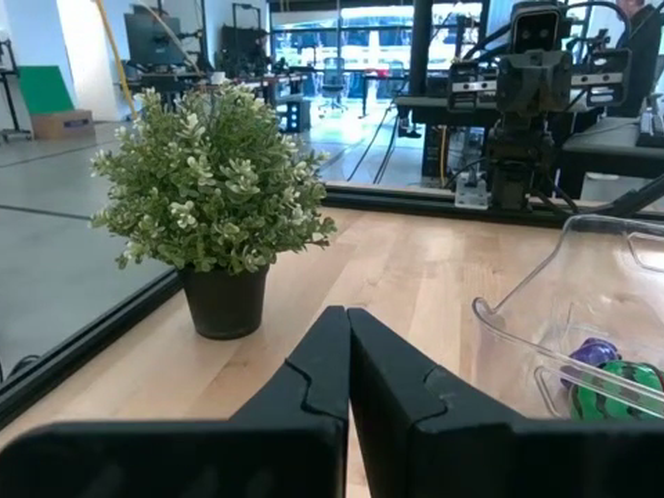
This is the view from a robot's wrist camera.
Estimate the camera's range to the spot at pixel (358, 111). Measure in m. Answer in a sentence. By my estimate, the spot at pixel (358, 111) is 4.81 m from the camera.
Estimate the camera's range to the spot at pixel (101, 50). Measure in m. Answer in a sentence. By my estimate, the spot at pixel (101, 50) is 5.03 m from the camera.
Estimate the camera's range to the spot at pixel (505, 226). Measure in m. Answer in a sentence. By my estimate, the spot at pixel (505, 226) is 0.71 m from the camera.
